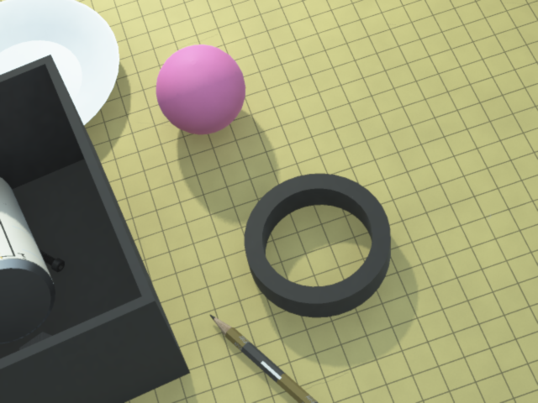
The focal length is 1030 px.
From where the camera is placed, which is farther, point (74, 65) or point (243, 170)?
point (74, 65)

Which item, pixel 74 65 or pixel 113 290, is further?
pixel 74 65

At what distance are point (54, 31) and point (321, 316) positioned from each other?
335mm

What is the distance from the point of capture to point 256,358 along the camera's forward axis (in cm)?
68.4

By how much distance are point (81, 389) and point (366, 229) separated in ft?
0.751

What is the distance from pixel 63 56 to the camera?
0.832 m

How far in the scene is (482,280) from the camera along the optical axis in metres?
0.704

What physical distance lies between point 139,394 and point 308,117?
245 millimetres

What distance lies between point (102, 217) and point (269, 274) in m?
0.142

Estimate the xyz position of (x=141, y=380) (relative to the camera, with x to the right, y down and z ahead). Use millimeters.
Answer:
(-83, 117, 669)

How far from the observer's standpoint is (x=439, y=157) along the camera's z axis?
755 mm

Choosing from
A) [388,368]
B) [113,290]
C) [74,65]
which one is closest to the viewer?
[388,368]

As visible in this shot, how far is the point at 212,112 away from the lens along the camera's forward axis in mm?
740

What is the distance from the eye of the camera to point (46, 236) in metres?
0.752

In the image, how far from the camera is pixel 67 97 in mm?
666

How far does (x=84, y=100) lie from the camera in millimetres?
801

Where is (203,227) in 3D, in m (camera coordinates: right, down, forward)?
(-0.047, 0.019, 0.746)
